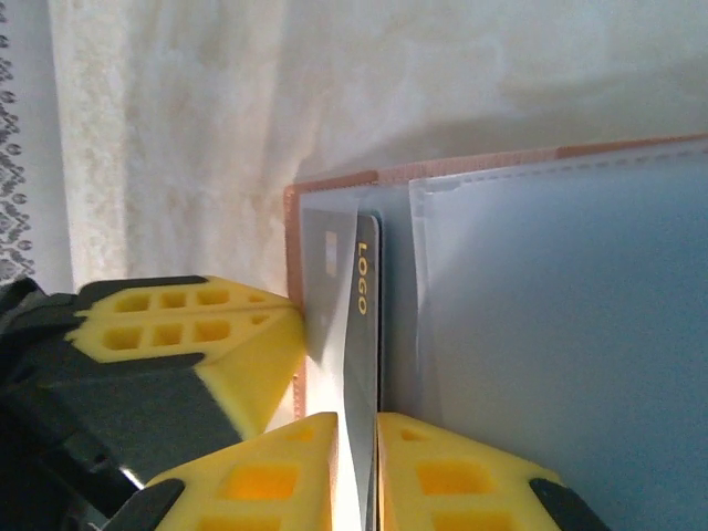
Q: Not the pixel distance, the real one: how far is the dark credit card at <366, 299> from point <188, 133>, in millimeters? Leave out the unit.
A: 151
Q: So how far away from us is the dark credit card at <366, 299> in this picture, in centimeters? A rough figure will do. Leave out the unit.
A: 12
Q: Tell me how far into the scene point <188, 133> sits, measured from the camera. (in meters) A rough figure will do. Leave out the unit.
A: 0.21
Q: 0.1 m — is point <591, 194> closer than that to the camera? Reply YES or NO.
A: YES
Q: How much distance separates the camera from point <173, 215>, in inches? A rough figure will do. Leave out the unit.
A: 10
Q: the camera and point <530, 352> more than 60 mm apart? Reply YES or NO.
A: YES
